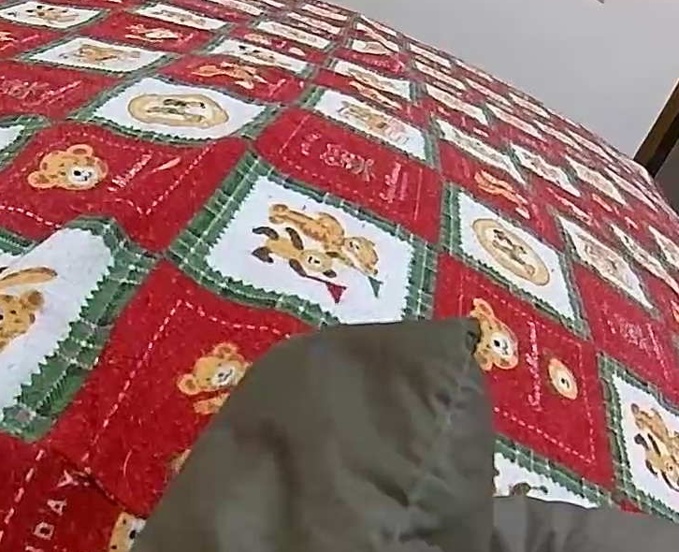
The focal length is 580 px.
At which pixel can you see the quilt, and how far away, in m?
(12,260), 0.148 m

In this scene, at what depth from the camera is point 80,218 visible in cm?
17.6

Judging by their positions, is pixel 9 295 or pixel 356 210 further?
pixel 356 210

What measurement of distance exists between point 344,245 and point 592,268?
20.1 centimetres

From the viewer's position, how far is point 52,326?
0.133m

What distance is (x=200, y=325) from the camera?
0.155 m

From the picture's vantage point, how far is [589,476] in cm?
18.6

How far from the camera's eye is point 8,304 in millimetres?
133

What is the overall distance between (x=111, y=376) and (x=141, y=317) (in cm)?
2.4

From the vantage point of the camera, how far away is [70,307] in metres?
0.141

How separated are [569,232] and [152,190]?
284mm

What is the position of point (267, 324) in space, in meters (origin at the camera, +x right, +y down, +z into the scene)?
(-0.021, 0.014, 0.166)

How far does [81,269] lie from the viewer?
0.506ft

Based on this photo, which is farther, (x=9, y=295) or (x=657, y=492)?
(x=657, y=492)

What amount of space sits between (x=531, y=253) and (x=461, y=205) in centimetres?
4.5

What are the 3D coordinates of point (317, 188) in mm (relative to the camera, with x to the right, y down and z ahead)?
(-8, -39, 254)

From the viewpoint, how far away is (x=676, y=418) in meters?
0.259

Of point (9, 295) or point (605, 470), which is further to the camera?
point (605, 470)
